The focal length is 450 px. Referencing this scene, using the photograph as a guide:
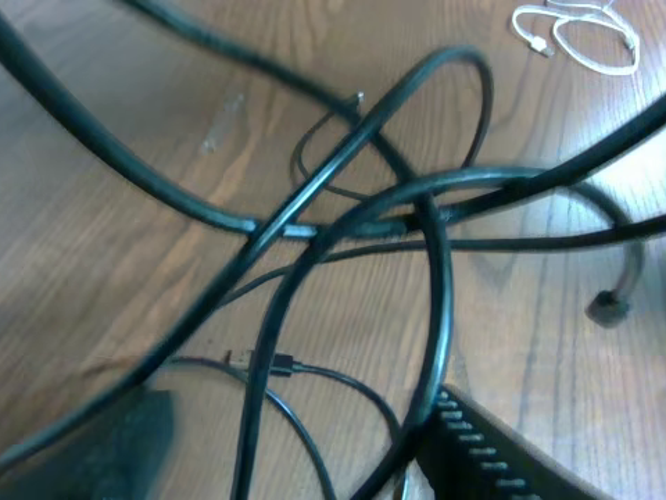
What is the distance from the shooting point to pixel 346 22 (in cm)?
53.1

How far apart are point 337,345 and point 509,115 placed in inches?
12.58

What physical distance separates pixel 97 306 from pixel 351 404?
0.589ft

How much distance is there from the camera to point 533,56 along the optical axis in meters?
0.550

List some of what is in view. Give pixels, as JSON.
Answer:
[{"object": "thin white cable", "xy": [580, 34]}]

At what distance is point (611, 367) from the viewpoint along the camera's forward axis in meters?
0.333

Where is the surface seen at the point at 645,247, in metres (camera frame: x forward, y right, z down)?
(0.405, 0.264, -0.002)

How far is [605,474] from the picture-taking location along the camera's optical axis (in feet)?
0.952

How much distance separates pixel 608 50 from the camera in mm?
585

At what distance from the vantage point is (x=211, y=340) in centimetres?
29.0

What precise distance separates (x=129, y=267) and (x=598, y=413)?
0.333m

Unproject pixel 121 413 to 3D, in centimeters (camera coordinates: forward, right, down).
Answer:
(7.4, -3.6, 2.8)

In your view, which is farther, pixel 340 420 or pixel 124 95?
pixel 124 95

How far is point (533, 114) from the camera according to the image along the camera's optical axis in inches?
19.16

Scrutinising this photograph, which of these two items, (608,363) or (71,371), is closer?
(71,371)

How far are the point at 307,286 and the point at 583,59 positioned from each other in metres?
0.473

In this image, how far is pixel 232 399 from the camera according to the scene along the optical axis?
0.273 meters

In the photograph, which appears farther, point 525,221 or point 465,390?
point 525,221
